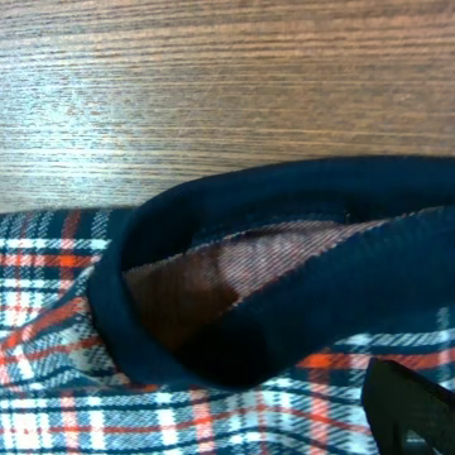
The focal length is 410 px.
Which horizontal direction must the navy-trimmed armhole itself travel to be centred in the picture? Left
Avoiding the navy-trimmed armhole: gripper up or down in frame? Down
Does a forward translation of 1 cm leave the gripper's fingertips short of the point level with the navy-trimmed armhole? Yes
